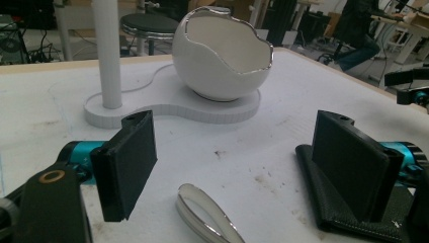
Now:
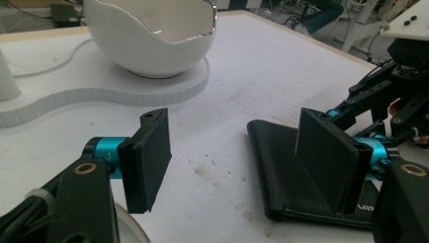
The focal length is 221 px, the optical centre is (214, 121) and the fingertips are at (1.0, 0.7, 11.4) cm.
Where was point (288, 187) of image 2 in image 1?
[337, 202]
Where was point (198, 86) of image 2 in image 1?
[253, 111]
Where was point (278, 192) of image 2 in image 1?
[328, 206]
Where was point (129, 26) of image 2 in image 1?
[209, 59]
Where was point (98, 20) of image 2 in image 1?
[183, 53]
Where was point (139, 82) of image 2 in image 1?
[205, 103]
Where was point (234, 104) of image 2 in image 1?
[283, 129]
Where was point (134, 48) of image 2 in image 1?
[209, 75]
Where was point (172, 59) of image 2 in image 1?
[237, 86]
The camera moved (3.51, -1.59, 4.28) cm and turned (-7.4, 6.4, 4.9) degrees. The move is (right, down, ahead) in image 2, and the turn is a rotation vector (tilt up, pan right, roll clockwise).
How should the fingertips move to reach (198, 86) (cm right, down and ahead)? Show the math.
Same point in image 1: (253, 111)
Lens distortion: small
With the camera's turn undone = (253, 111) rotated by (7.4, -6.4, -4.9) degrees = (226, 80)
Parallax in x = 226 - 198 = 28 px
Pixels from centre = 226 - 214 = 12 px
Depth = (focal length * move right - pixels from centre * move ahead) / parallax = (221 * 3.51 - 12 * 4.28) / 28 = (775.71 - 51.36) / 28 = 724.35 / 28 = 25.9 cm
Right of the camera = (x - centre x) * depth / focal length = (198 - 214) * 25.9 / 221 = -1.9 cm
Down from the camera = (y - centre y) * depth / focal length = (86 - 121) * 25.9 / 221 = -4.1 cm
From the fingertips = (right, down, depth) - fingertips = (-1.9, -4.1, 25.9) - (1.0, 0.7, 11.4) = (-2.9, -4.8, 14.5) cm
Between the fingers? no
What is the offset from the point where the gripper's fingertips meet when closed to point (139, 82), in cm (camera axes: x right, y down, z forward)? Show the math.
Same point in image 1: (205, 103)
Lens distortion: small
With the camera's turn undone = (205, 103) rotated by (7.4, -6.4, -4.9) degrees = (177, 75)
Parallax in x = 177 - 139 = 38 px
Pixels from centre = 177 - 214 = -37 px
Depth = (focal length * move right - pixels from centre * move ahead) / parallax = (221 * 3.51 - (-37) * 4.28) / 38 = (775.71 - (-158.36)) / 38 = 934.07 / 38 = 24.6 cm
Right of the camera ~ -8.5 cm
Down from the camera ~ -4.4 cm
From the fingertips = (right, down, depth) - fingertips = (-8.5, -4.4, 24.6) - (1.0, 0.7, 11.4) = (-9.5, -5.1, 13.2) cm
Between the fingers? no
